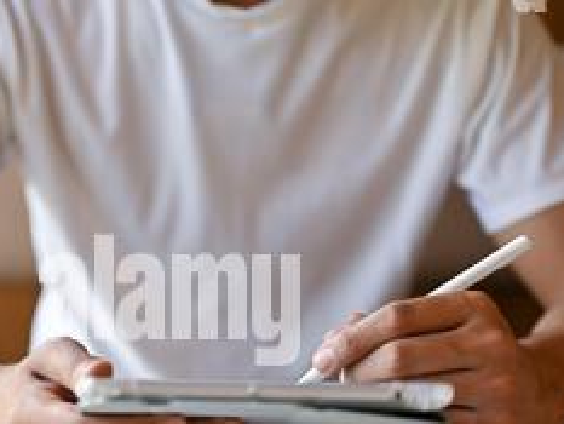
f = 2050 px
Prompt: Work out whether the digital tablet seen at [282, 403] or the white stylus pen seen at [463, 282] is the more distant one.
Response: white stylus pen

Prompt: What's the physical length of the white stylus pen seen at [463, 282]? I need it in feet. Number only.
Response: 0.6

Prompt: is the white stylus pen seen at [463, 282] over 0.07 feet wide
Response: No.

